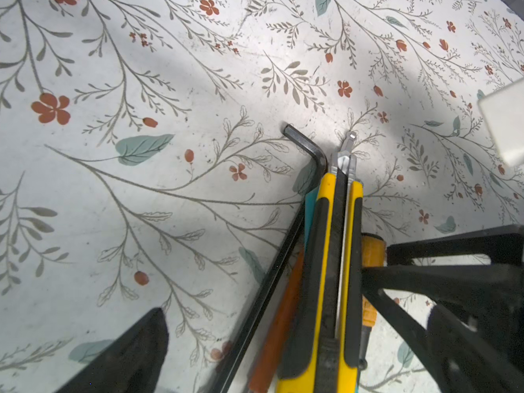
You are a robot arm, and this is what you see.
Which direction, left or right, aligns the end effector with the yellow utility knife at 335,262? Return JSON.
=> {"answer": "right"}
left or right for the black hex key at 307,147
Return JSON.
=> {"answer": "right"}
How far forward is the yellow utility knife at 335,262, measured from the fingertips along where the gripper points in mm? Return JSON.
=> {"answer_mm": 54}
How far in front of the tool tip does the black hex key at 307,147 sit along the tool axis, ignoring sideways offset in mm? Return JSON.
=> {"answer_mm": 128}
